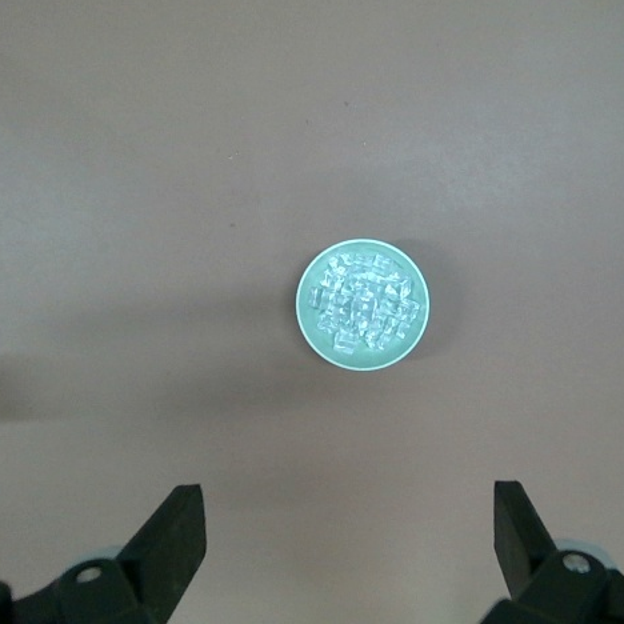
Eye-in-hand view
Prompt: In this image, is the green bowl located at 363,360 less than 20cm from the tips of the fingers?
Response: Nope

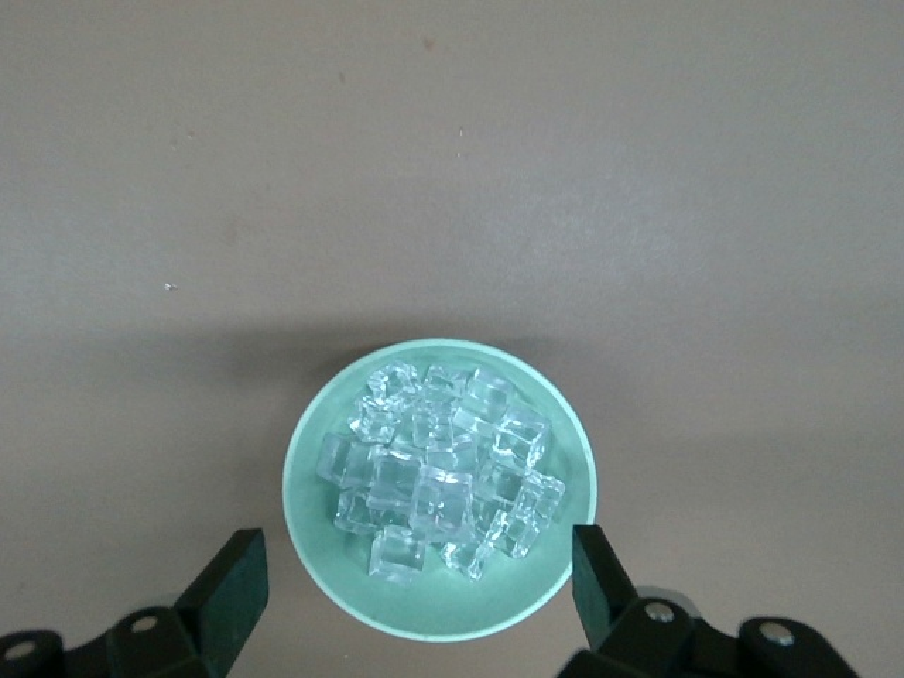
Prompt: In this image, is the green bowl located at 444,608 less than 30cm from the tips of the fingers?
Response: Yep

